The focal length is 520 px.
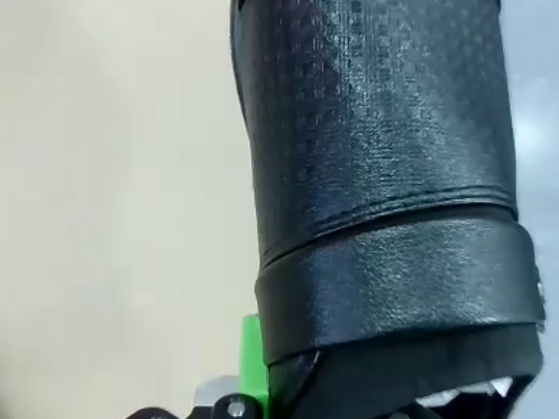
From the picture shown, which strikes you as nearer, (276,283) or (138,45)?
(276,283)

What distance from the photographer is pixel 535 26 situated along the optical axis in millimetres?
1205

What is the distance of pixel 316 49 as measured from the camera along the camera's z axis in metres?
0.101

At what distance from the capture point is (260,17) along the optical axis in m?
0.110

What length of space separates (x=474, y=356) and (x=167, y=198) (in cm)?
29.3

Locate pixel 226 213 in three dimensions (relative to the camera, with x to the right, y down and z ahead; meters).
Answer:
(-0.037, 0.003, 0.358)

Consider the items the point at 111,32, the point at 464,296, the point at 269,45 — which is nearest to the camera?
the point at 464,296

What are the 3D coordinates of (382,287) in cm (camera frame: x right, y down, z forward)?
(1.8, 1.4, 8.9)

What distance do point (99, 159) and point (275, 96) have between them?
27.2 cm

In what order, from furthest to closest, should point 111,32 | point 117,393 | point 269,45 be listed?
1. point 117,393
2. point 111,32
3. point 269,45

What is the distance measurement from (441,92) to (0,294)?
0.370m

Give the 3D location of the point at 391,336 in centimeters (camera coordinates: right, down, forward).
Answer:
(2.0, 2.2, 8.8)

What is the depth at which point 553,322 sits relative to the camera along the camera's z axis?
1.308m

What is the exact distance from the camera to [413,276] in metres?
0.089

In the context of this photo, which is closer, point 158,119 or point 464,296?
point 464,296

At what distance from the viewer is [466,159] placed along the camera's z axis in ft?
0.311

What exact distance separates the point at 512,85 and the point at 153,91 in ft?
3.757

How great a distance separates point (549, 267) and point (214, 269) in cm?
121.7

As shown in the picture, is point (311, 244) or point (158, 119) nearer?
point (311, 244)

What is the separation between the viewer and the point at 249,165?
1.162 ft

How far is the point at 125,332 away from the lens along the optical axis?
14.45 inches

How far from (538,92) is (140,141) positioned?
1.202m

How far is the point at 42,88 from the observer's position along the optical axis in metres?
0.339
